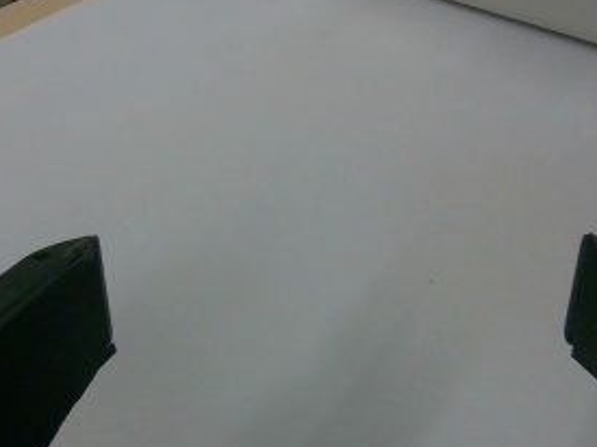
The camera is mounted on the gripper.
Point (311, 159) closer than point (452, 307)? Answer yes or no.
Answer: no
So is point (237, 224) further from the camera than 50 cm, would you say? Answer yes or no.
Answer: no
Where along the depth axis is point (565, 415), counting from the camera? Round it.
Answer: approximately 17 cm
What distance is point (552, 411) from the camera at? Round it.
Answer: approximately 17 cm
Tell me how far into the scene point (398, 411) sits, measured from the camera. Round it.
Answer: approximately 17 cm
What is the Euclidean distance between point (565, 415) and point (237, 224)? Round it.
Answer: approximately 16 cm
What's the depth to point (433, 72)? Round it.
Answer: approximately 30 cm
